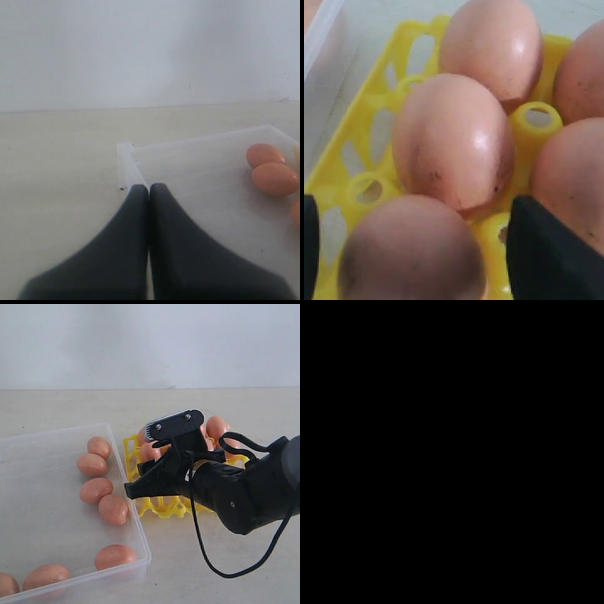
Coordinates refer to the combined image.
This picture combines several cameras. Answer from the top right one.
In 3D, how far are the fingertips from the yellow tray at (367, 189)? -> around 0.032 m
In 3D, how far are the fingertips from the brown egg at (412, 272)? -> around 0.015 m
